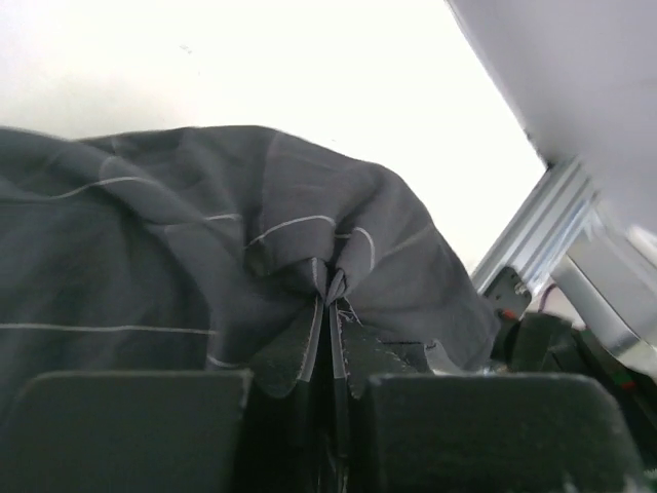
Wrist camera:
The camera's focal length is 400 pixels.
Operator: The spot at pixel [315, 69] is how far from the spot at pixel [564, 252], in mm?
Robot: ~452 mm
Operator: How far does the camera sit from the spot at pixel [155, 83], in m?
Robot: ~0.365 m
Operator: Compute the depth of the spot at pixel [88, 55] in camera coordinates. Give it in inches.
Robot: ~13.5 in
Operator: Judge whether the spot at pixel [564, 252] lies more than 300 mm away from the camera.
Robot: yes
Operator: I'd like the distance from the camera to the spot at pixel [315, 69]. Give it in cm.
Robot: ~43.4 cm
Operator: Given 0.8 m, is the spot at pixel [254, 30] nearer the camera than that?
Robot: yes
